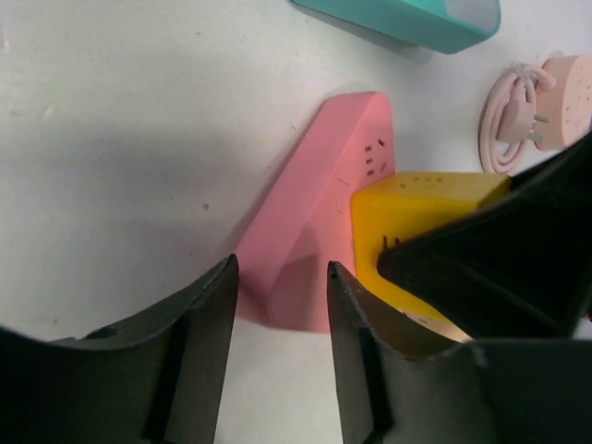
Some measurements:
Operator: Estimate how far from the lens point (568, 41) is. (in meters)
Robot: 0.43 m.
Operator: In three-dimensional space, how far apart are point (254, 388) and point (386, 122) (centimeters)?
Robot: 17 cm.
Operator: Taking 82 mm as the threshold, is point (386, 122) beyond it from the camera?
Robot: Yes.
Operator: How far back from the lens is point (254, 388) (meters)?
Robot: 0.21 m.
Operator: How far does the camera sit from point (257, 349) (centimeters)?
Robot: 21 cm.
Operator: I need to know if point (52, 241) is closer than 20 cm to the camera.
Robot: Yes.
